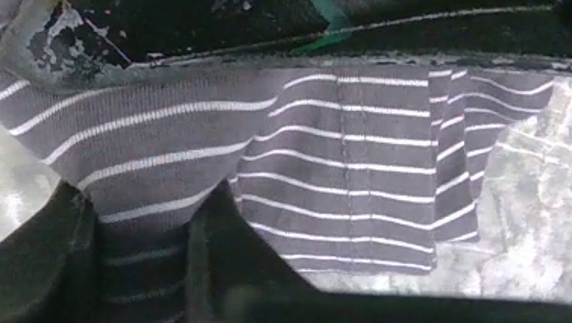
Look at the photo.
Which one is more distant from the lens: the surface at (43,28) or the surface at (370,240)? surface at (370,240)
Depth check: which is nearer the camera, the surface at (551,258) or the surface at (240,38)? surface at (240,38)
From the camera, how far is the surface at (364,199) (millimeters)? 147
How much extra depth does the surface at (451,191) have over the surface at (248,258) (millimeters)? 69
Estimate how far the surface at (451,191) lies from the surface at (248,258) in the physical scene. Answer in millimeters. 81
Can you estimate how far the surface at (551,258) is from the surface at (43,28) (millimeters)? 170
